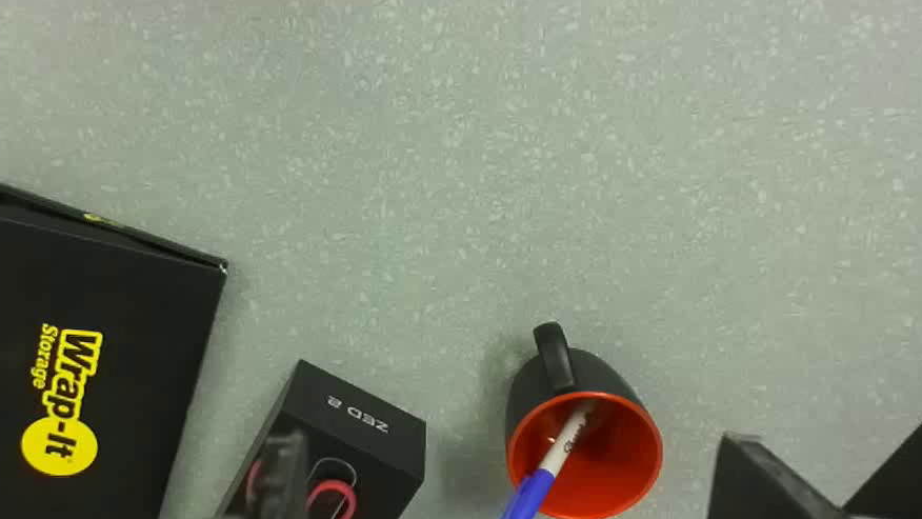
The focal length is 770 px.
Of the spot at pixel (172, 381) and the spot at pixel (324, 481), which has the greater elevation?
The spot at pixel (324, 481).
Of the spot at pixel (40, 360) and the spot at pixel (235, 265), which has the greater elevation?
The spot at pixel (40, 360).
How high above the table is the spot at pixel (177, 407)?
19 millimeters.
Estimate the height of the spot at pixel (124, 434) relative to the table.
30 millimeters.
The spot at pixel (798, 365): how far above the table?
0 millimeters.
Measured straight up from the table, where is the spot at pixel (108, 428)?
33 millimeters.
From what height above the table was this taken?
486 millimeters.
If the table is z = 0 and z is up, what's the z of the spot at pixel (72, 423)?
40 millimeters.
